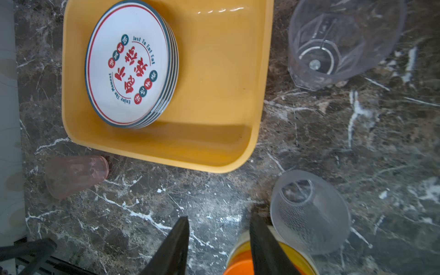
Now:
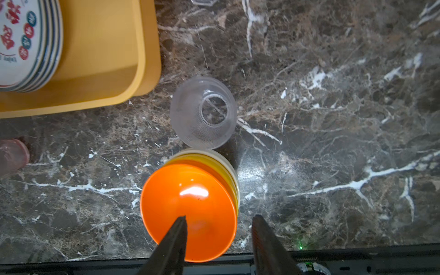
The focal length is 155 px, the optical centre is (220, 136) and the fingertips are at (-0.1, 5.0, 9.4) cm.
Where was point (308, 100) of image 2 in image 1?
[416, 210]
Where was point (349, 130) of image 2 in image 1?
out of view
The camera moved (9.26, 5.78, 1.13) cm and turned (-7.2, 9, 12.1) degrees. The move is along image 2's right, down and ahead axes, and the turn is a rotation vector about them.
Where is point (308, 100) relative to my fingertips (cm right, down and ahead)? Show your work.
Same point in image 1: (416, 210)
Lens distortion: small
Corrected for the turn = (416, 210) rotated by (7.2, -9, -12.1) degrees = (365, 146)
Shift in x = 365 - 308 = 57 px
Pixels from centre = 365 - 220 = 145 px
Depth = (focal length * move right - pixels from centre * move ahead) / shift = (155 * 9.26 - 145 * 1.13) / 57 = (1435.3 - 163.85) / 57 = 1271.45 / 57 = 22.3 cm
Right of the camera: about 12.7 cm
Down from the camera: about -4.9 cm
From the fingertips = (right, down, depth) - fingertips = (12.7, -4.9, 22.3) - (-0.1, 5.0, 9.4) = (12.8, -9.9, 12.9) cm
Would closing now pinch that exact spot? no
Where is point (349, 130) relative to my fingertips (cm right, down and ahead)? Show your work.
Same point in image 1: out of view, so can't triangulate
Estimated depth: about 22.1 cm
Right of the camera: about 18.6 cm
Down from the camera: about -0.7 cm
From the fingertips = (right, down, depth) - fingertips = (18.6, -0.7, 22.1) - (-0.1, 5.0, 9.4) = (18.7, -5.7, 12.7) cm
Would closing now pinch that exact spot? no
